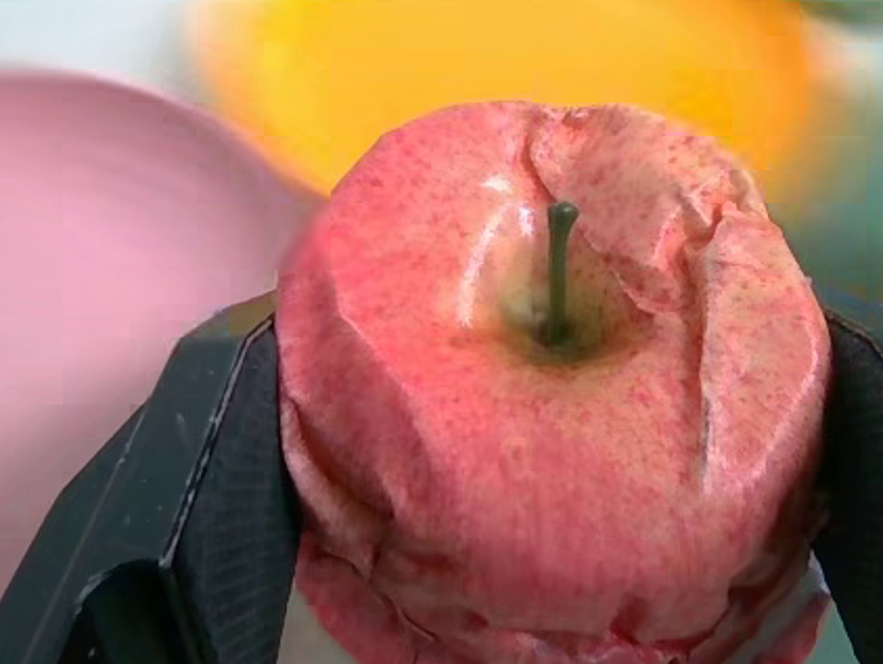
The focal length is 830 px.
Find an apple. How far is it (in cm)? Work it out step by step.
Position in the image: (551, 419)
Opposite edges: (283, 421), (819, 421)
Span in the image = 819 - 283 = 536 px
Physical span ≈ 4.9 cm
Depth = focal length × physical span / span in the image = 830 × 4.9 / 536 = 7.6 cm
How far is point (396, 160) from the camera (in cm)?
9.2
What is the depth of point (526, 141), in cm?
9.6
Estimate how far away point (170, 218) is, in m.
0.22
